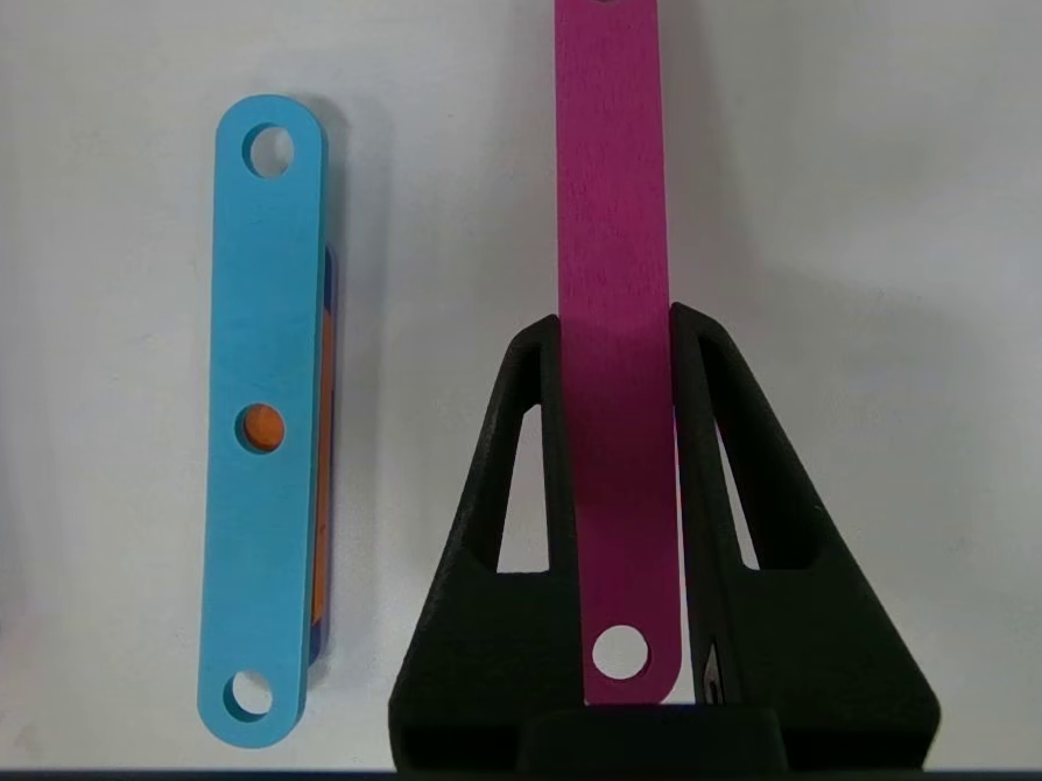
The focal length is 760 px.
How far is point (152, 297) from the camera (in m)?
0.15
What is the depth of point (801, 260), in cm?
13.9
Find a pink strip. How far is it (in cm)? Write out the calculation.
Position in the image: (607, 152)
Opposite edges: (561, 324), (668, 320)
Size in pixels = √((668 - 561)² + (324 - 320)²) = 107 px
Actual size ≈ 1.7 cm
Depth = focal length × actual size / size in pixels = 760 × 1.7 / 107 = 12.1 cm
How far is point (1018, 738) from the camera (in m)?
0.14
